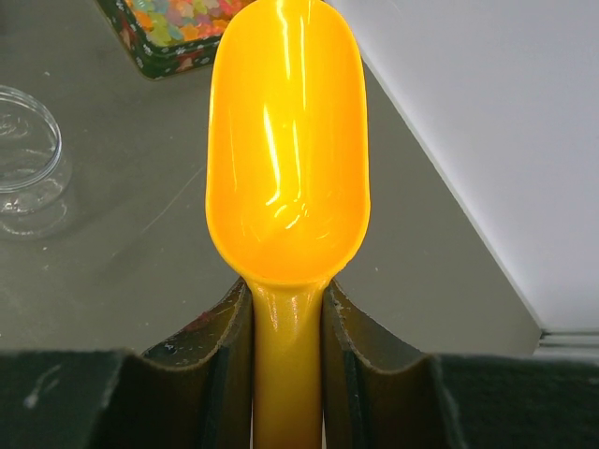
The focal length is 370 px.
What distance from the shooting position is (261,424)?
0.108 meters

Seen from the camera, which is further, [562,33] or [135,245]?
[562,33]

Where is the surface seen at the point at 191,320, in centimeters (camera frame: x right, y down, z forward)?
(-10.5, 9.0, 35.7)

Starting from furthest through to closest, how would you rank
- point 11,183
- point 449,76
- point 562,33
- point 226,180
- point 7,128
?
point 449,76 > point 562,33 > point 11,183 > point 7,128 > point 226,180

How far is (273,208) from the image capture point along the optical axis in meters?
0.135

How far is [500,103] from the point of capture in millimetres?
525

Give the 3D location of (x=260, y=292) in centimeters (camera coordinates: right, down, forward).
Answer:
(-1.2, 2.1, 11.7)

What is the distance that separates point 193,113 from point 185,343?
0.380 metres

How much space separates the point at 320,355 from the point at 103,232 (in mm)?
295

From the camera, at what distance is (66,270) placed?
12.43 inches

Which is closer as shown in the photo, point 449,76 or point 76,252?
point 76,252

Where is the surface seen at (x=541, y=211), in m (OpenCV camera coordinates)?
(0.381, -0.025, 0.571)

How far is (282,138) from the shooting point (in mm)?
145

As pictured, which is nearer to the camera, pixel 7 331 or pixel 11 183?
pixel 7 331

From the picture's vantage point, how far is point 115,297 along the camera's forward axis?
0.329 metres

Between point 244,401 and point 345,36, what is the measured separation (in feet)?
0.447

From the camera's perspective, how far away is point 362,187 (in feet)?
0.440

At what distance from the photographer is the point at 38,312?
0.980 feet

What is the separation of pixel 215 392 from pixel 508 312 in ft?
2.200

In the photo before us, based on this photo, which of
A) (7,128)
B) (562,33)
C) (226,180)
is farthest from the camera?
(562,33)

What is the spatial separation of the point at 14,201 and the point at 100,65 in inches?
6.43

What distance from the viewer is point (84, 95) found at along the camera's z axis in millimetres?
359

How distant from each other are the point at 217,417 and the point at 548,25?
57.1 centimetres
